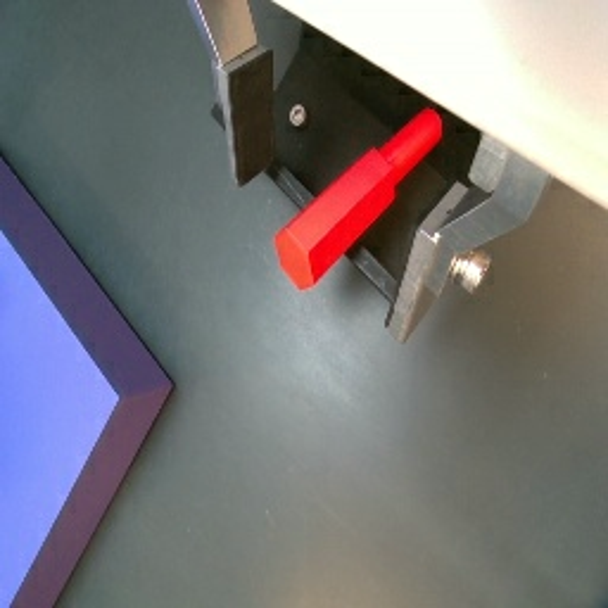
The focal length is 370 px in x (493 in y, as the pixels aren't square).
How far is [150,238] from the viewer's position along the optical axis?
0.848ft

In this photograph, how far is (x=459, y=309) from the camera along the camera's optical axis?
0.664 feet

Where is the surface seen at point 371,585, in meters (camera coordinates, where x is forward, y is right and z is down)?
(0.210, 0.043, 0.119)

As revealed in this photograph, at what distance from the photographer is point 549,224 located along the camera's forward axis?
19.2 cm

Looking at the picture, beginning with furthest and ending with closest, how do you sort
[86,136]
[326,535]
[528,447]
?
1. [86,136]
2. [326,535]
3. [528,447]

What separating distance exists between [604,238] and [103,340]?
27.6cm

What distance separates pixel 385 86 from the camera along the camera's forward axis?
0.653ft

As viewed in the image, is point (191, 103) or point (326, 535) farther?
point (191, 103)

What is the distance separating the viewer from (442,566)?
20.0cm

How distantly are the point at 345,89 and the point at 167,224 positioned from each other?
134 mm

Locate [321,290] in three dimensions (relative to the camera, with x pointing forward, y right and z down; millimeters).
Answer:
(224, 15, -7)

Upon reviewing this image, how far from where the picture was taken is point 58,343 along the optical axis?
0.210 m

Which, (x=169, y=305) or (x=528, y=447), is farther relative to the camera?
(x=169, y=305)

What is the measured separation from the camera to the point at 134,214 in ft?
0.863

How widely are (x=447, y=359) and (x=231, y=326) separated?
13.0 centimetres

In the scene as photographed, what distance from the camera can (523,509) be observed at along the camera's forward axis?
7.49 inches

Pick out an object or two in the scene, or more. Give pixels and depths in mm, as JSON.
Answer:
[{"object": "dark fixture", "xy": [359, 131], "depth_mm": 214}]

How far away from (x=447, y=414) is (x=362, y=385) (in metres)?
0.047
